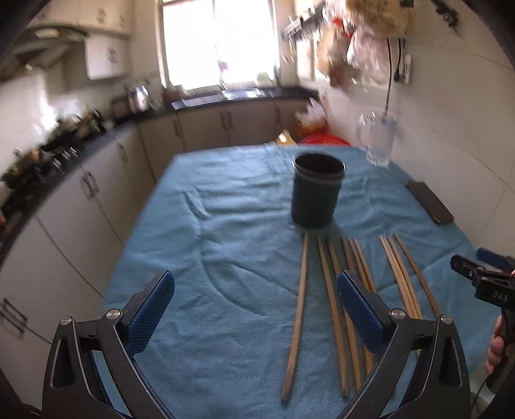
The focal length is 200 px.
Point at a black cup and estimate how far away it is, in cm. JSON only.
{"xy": [310, 173], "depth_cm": 25.7}
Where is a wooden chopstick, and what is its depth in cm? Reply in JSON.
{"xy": [295, 339], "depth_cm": 18.1}
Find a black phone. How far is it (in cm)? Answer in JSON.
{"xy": [422, 192], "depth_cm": 37.1}
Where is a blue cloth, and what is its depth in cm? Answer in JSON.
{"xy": [215, 223], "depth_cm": 33.4}
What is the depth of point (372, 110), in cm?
70.0
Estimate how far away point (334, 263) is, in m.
0.258
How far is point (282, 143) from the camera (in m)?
0.882
